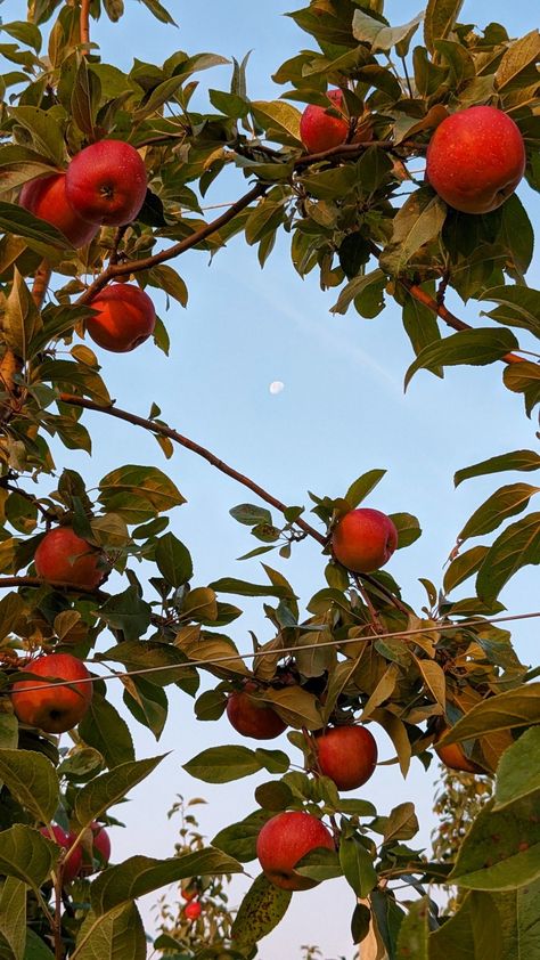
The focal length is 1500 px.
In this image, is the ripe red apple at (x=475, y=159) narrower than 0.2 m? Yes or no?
yes

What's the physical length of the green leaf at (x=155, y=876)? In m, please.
around 0.08 m

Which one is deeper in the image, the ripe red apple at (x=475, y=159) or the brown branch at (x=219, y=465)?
the brown branch

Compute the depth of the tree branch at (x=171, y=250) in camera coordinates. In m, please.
around 1.37 m

